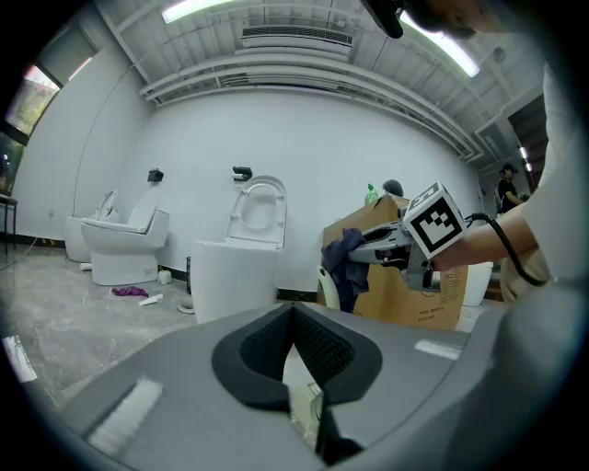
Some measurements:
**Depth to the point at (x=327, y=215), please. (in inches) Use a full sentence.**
The range from the camera to the point at (x=327, y=215) is 47.8 inches.

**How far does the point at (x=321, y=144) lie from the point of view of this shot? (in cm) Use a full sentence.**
The point at (x=321, y=144) lies at roughly 129.3 centimeters from the camera.

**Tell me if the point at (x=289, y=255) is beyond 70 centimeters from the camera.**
yes

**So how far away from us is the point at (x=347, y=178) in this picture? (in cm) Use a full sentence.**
The camera is separated from the point at (x=347, y=178) by 126.3 centimeters.

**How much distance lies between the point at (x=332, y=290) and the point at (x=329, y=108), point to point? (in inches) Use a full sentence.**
The distance from the point at (x=332, y=290) to the point at (x=329, y=108) is 82.5 inches.

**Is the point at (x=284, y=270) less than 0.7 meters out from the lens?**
no

